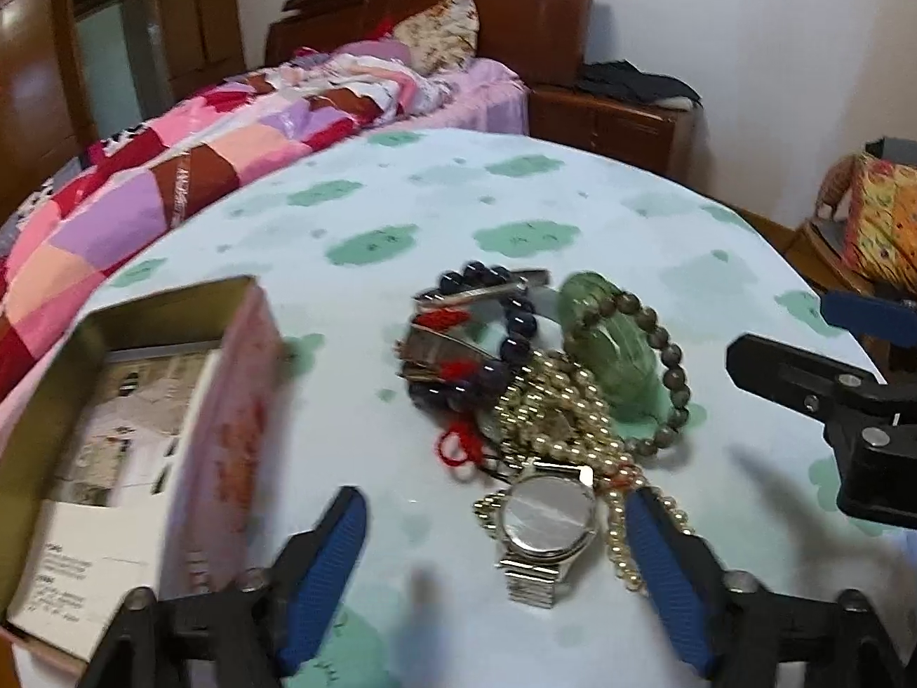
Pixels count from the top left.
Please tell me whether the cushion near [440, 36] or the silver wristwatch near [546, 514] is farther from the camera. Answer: Probably the cushion.
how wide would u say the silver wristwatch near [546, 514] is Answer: I'd put it at 32 mm.
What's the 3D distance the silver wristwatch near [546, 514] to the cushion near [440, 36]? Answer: 1699 mm
